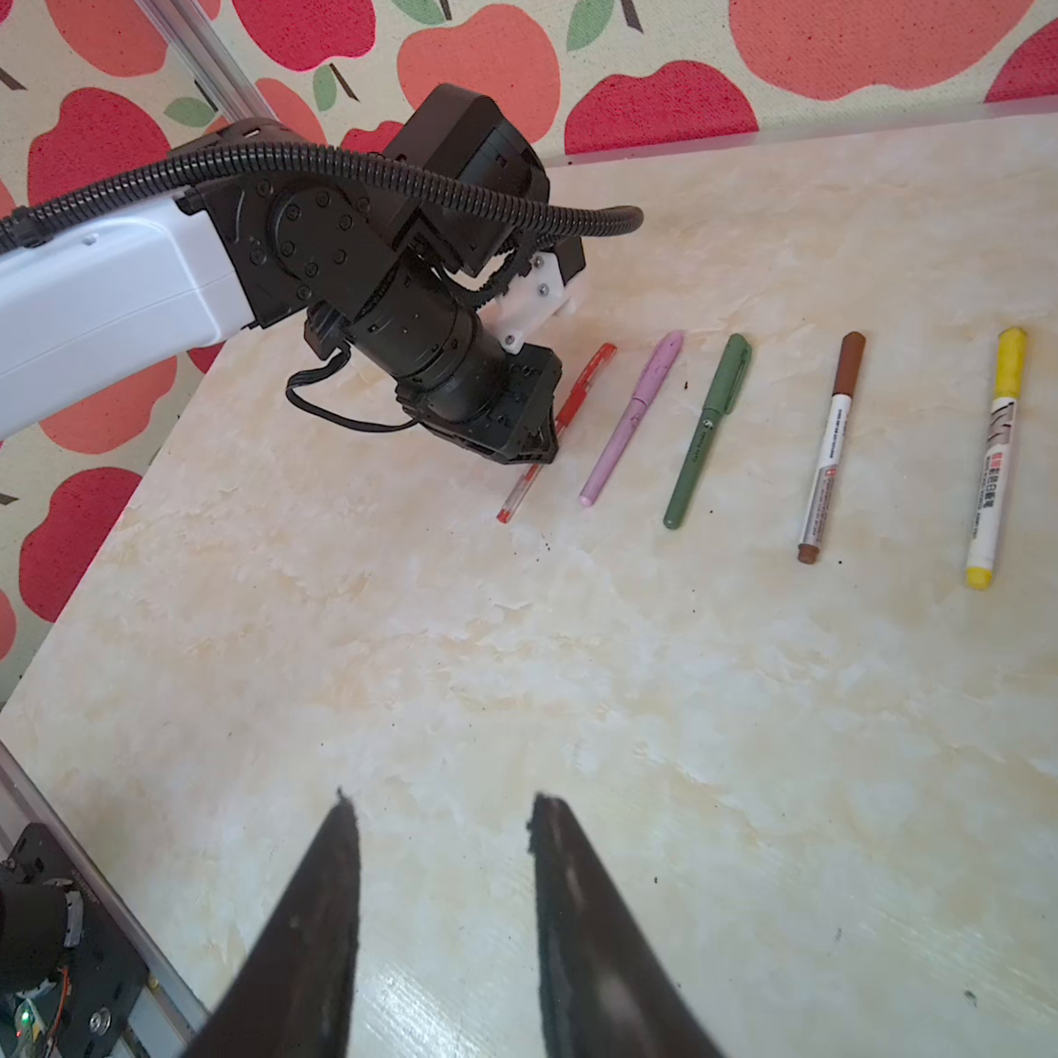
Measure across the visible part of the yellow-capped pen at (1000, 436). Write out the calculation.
Actual span ≈ 14.2 cm
Edges: (978, 588), (1017, 328)
Span in pixels = sqrt((1017 - 978)^2 + (588 - 328)^2) = 263 px
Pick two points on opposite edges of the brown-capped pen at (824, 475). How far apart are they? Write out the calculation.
Actual span ≈ 14.3 cm
Edges: (806, 562), (856, 332)
Span in pixels = sqrt((856 - 806)^2 + (562 - 332)^2) = 235 px
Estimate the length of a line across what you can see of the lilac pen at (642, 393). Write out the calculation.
Actual span ≈ 13.8 cm
Edges: (581, 502), (678, 331)
Span in pixels = sqrt((678 - 581)^2 + (502 - 331)^2) = 197 px
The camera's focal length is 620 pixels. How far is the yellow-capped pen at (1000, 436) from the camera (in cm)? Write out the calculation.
Depth = focal length * actual span / span in pixels = 620 * 14.2 / 263 = 33.5 cm
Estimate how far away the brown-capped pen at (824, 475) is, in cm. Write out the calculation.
Depth = focal length * actual span / span in pixels = 620 * 14.3 / 235 = 37.7 cm
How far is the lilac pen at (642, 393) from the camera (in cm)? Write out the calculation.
Depth = focal length * actual span / span in pixels = 620 * 13.8 / 197 = 43.4 cm
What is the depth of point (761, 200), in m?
0.478
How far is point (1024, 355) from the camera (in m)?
0.334
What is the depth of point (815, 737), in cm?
31.2
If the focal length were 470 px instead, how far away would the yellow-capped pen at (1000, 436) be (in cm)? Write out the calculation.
Depth = focal length * actual span / span in pixels = 470 * 14.2 / 263 = 25.4 cm
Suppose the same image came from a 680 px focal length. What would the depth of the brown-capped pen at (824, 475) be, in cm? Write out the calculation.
Depth = focal length * actual span / span in pixels = 680 * 14.3 / 235 = 41.4 cm
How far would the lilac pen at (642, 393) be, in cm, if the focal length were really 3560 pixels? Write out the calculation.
Depth = focal length * actual span / span in pixels = 3560 * 13.8 / 197 = 249.4 cm
